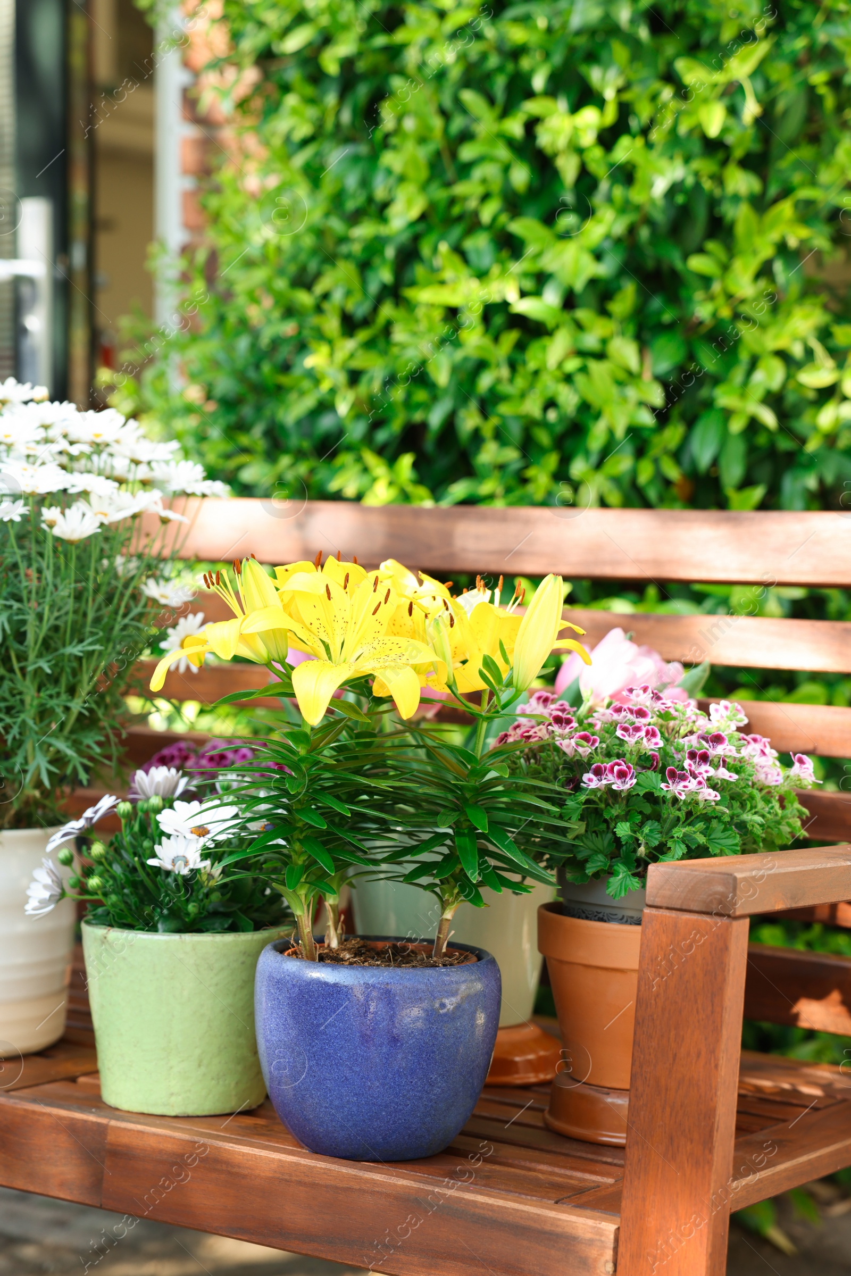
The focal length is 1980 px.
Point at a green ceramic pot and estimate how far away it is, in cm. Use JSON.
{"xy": [175, 1018], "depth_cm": 152.4}
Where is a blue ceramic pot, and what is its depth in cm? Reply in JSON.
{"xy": [374, 1051], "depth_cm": 138.0}
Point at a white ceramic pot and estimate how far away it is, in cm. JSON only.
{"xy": [467, 928], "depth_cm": 165.6}
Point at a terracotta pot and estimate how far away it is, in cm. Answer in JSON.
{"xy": [592, 1021], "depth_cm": 151.5}
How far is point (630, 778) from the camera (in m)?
1.475
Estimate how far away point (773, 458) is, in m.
2.176
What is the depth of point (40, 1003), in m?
1.706
